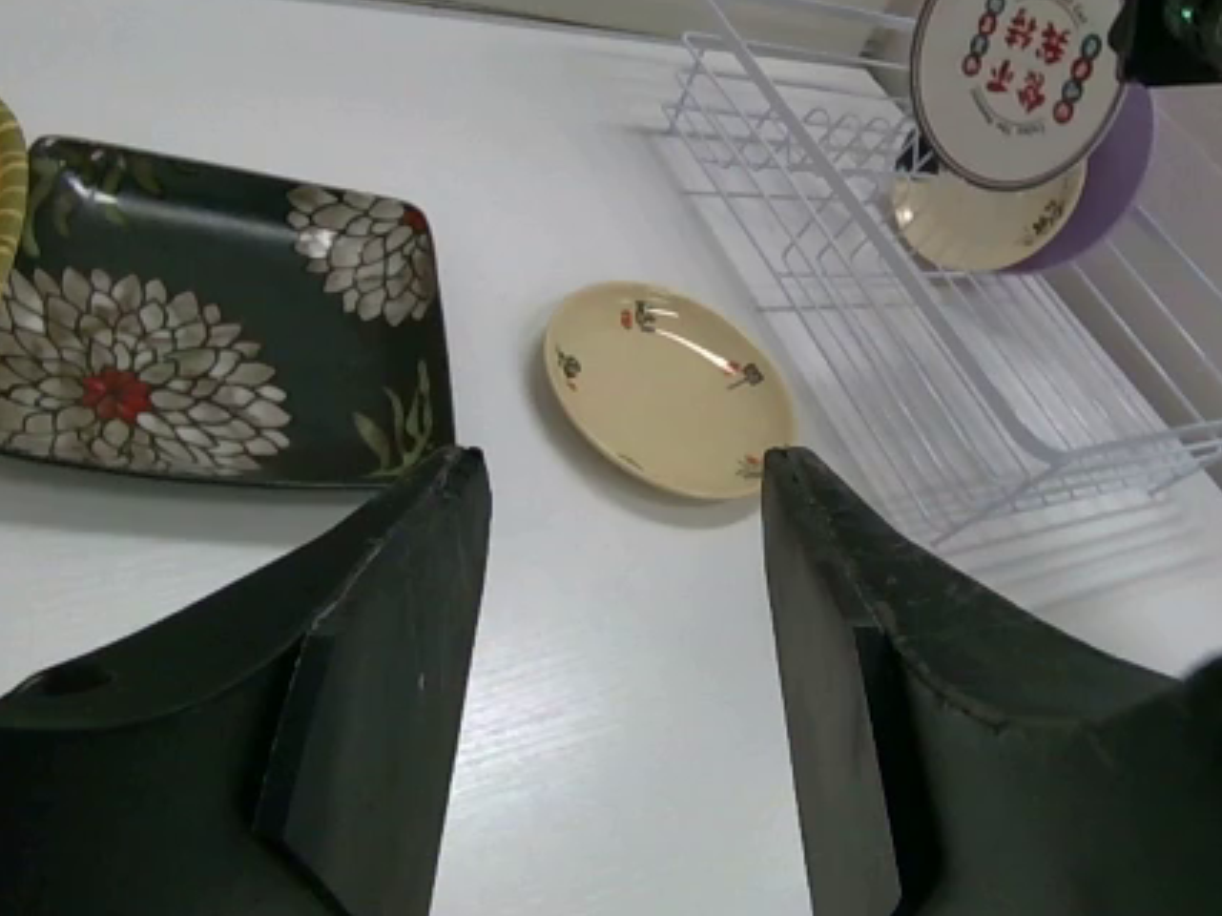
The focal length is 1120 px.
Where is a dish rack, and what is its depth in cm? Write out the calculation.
Pixel: (905, 356)
Endpoints: (712, 11), (1136, 497)
Size in the image = sqrt((1136 - 712)^2 + (497 - 11)^2) = 645 px
Real size ≈ 43.8 cm
Depth = focal length * real size / size in the image = 1120 * 43.8 / 645 = 76.1 cm
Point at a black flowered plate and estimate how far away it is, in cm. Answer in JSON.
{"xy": [201, 324], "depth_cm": 50.4}
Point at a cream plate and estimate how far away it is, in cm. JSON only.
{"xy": [659, 382], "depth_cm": 62.2}
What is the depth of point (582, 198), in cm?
71.4
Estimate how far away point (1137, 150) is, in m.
0.757
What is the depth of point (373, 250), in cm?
56.9
